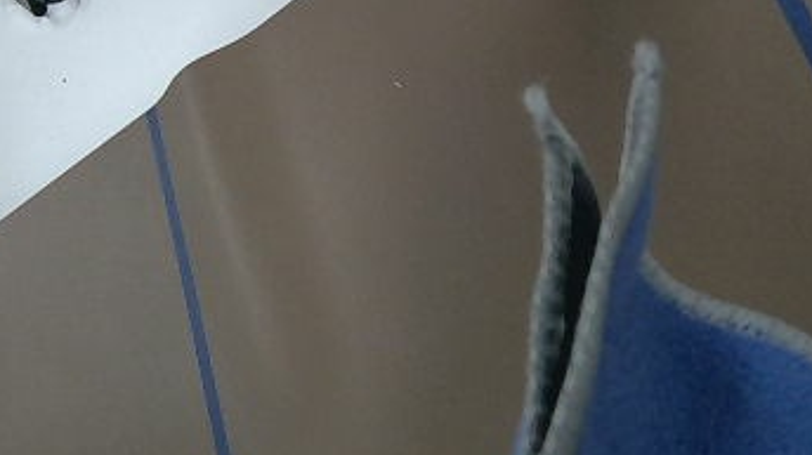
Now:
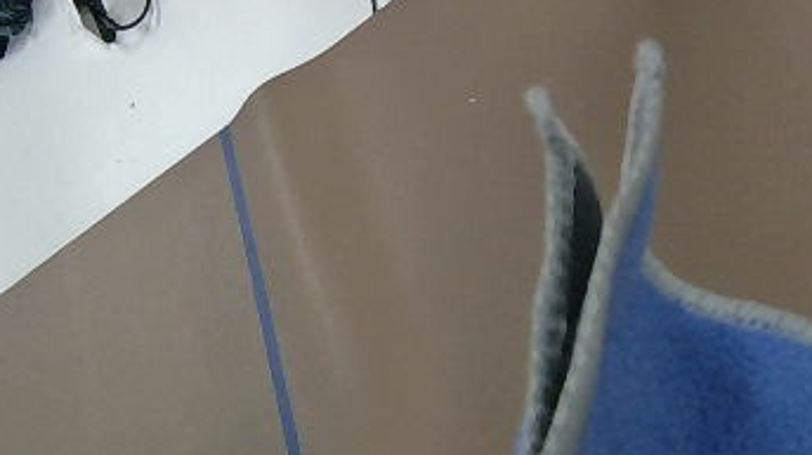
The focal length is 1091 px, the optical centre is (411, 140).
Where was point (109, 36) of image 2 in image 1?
[40, 9]
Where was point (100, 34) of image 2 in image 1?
[30, 7]
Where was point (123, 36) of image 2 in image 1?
[54, 10]
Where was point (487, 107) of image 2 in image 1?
[412, 91]
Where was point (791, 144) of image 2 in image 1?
[710, 134]
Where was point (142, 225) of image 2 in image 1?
[69, 207]
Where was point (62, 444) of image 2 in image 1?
out of view
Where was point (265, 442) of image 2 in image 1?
[192, 428]
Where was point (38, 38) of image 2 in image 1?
out of view
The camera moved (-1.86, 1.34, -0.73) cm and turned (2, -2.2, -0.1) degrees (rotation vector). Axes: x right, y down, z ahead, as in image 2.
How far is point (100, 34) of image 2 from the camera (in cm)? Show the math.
In image 1: (30, 7)
Lens distortion: small
Corrected for the turn = (30, 7) rotated by (-2, 2.2, 0.1) degrees = (78, 46)
Parallax in x = 78 - 100 = -22 px
Pixels from centre = 78 - 411 = -333 px
Depth = (focal length * move right - pixels from centre * move ahead) / parallax = (1091 * (-1.86) - (-333) * (-0.73)) / (-22) = (-2029.26 - 243.09) / (-22) = -2272.35 / (-22) = 103.3 cm
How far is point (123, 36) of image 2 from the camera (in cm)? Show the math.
In image 1: (54, 10)
Lens distortion: small
Corrected for the turn = (54, 10) rotated by (-2, 2.2, 0.1) degrees = (101, 49)
Parallax in x = 101 - 123 = -22 px
Pixels from centre = 101 - 411 = -310 px
Depth = (focal length * move right - pixels from centre * move ahead) / parallax = (1091 * (-1.86) - (-310) * (-0.73)) / (-22) = (-2029.26 - 226.3) / (-22) = -2255.56 / (-22) = 102.5 cm
